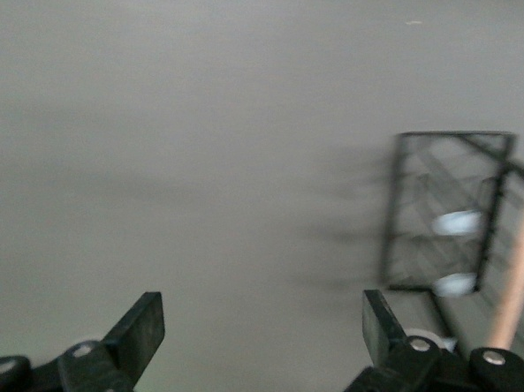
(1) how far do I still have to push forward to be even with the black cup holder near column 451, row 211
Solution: Around 11.4 inches.
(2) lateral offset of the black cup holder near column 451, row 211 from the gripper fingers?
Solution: Right: 9.0 inches.
